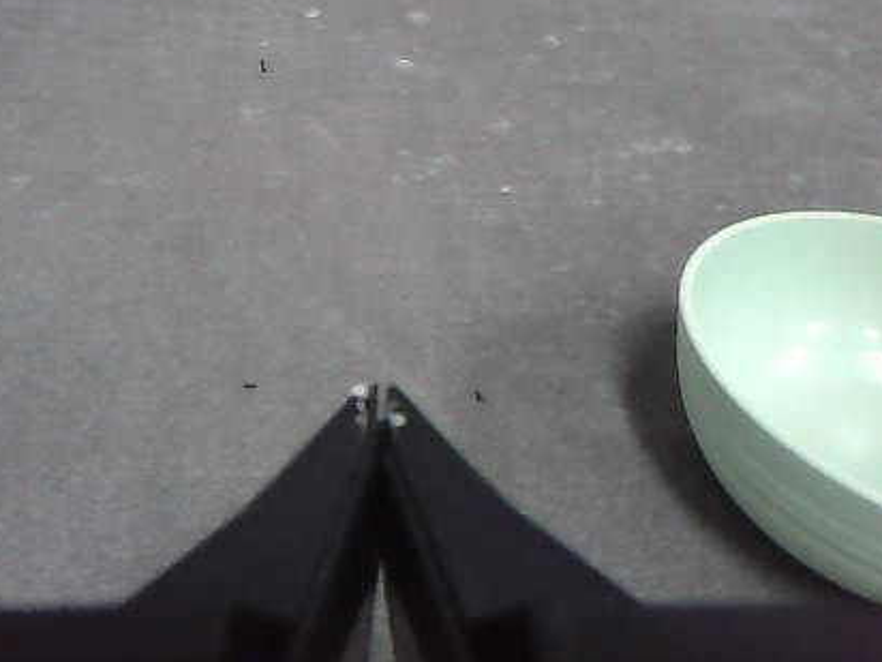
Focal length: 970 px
Which direction, left or right, aligns the end effector with the pale green bowl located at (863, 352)? Answer in JSON.
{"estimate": "right"}
How far does the hand have to reach forward to get level with the pale green bowl? In m, please. Roughly is fine. Answer in JSON.
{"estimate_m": 0.17}
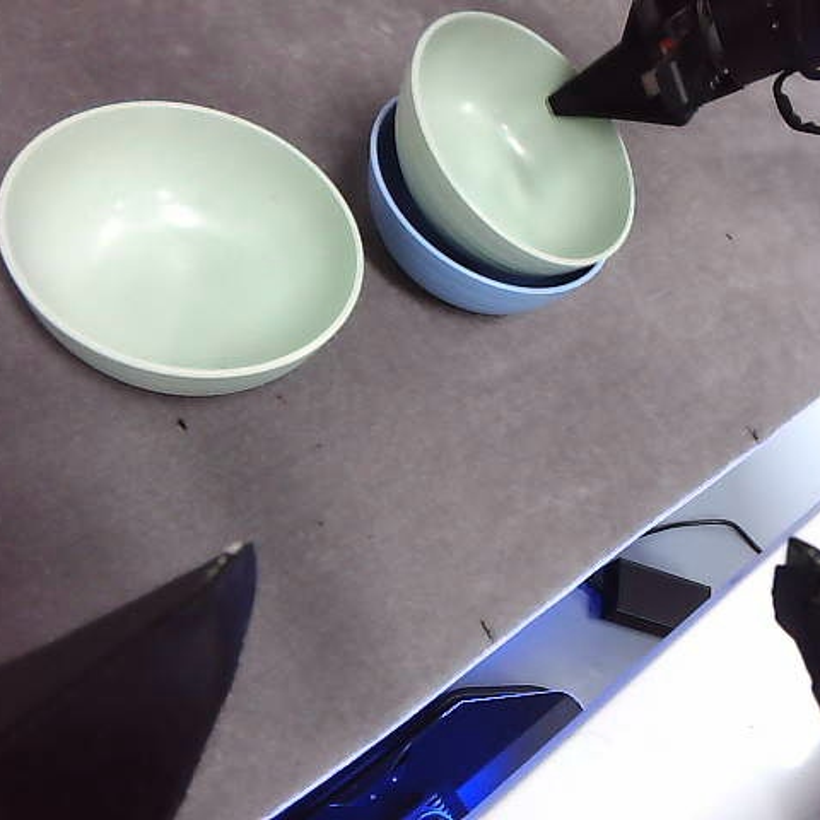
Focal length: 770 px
Which direction, left or right, aligns the end effector with the blue bowl located at (479, 289)? Answer in JSON.
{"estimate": "left"}
How far does the hand have to reach forward to get level with the blue bowl located at (479, 289)? In m, please. Roughly is fine. Answer in JSON.
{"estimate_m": 0.26}
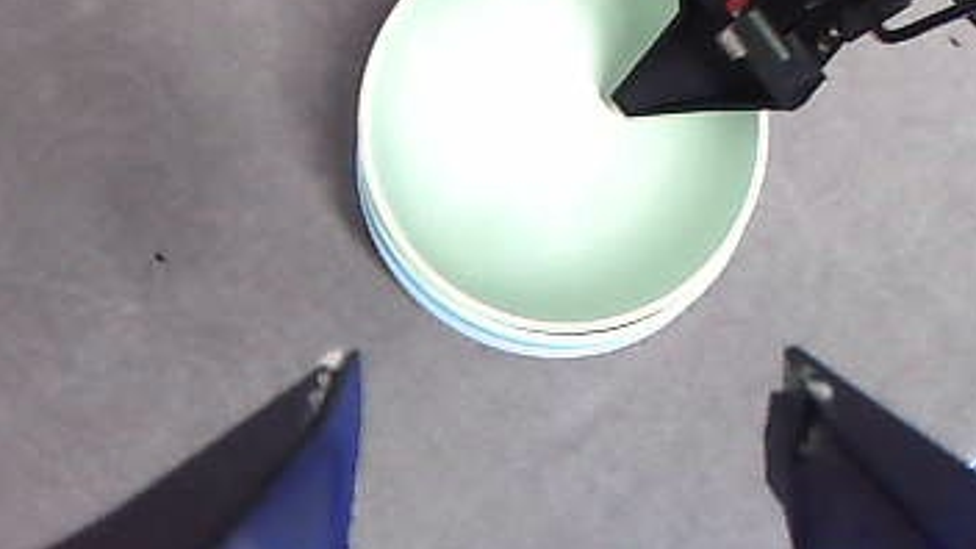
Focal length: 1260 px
How far does the hand have to reach forward to get level with the pale green bowl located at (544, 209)? In m, please. Roughly is fine. Answer in JSON.
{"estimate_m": 0.28}
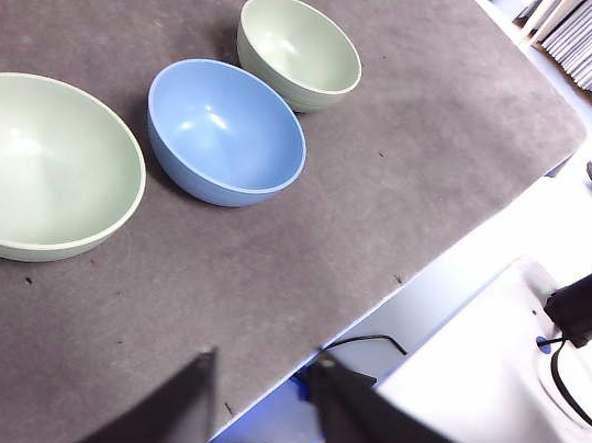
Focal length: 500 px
How far does the hand have to reach forward to get level with the pale green bowl located at (21, 161)? In m, please. Roughly is fine. Answer in JSON.
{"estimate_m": 0.25}
